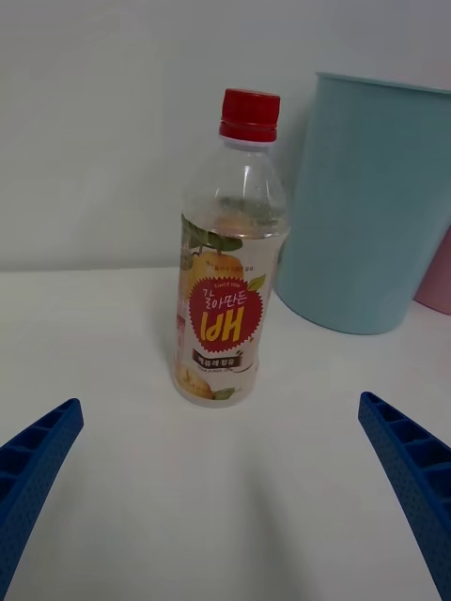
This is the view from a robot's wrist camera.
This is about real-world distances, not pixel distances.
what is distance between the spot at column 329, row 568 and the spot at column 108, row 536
about 4.6 inches
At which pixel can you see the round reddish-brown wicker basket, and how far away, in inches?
round reddish-brown wicker basket not found
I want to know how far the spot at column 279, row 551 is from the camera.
about 7.7 inches
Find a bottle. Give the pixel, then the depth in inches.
column 228, row 264, 8.5 inches
